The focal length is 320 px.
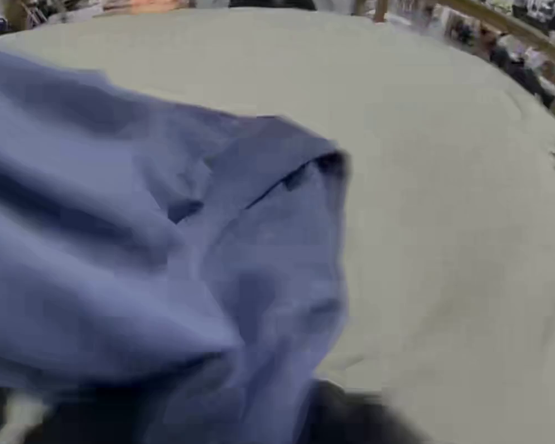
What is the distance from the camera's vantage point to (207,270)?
0.111 metres

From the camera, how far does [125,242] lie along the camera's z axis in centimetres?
10.3

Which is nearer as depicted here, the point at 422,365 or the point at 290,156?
the point at 422,365

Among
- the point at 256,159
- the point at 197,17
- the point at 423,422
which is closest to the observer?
the point at 423,422

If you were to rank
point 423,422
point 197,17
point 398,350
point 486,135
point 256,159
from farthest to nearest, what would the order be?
1. point 197,17
2. point 486,135
3. point 256,159
4. point 398,350
5. point 423,422

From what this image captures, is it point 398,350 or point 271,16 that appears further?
point 271,16

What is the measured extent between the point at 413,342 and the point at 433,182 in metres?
0.126

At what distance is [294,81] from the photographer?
0.988 feet

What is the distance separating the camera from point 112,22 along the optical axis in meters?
0.567

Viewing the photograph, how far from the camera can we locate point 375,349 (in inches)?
4.75

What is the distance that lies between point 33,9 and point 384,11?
440.6 centimetres

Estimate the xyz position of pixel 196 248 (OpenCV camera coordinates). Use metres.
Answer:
(-0.030, 0.010, 0.115)

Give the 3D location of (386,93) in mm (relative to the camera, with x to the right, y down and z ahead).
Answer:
(120, -136, 314)

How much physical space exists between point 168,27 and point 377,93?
1.293ft

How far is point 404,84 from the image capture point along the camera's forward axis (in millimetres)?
351

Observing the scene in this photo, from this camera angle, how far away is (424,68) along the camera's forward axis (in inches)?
16.99

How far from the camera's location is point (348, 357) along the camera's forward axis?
116 millimetres

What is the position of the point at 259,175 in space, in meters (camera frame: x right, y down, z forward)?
(-0.008, -0.021, 0.141)

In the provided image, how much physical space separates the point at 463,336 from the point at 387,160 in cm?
13.1

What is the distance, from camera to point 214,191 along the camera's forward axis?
0.137m

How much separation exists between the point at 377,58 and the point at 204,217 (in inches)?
16.34

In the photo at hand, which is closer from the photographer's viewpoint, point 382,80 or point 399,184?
point 399,184

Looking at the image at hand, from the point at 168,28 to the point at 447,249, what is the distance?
0.550 meters
